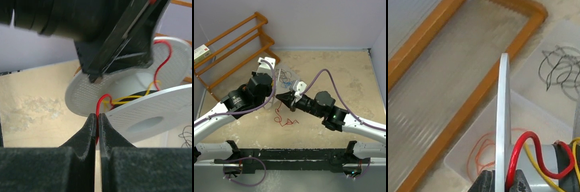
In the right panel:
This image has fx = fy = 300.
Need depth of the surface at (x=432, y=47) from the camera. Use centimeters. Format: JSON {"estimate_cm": 60.6}
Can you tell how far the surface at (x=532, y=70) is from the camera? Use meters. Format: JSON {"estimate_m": 0.481}
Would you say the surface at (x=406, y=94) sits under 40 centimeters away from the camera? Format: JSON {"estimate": false}
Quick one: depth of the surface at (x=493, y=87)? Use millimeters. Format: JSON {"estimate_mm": 517}
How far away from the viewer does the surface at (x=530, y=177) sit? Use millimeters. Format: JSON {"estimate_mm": 161}
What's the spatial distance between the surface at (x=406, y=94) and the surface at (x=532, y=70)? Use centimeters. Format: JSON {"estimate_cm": 24.0}
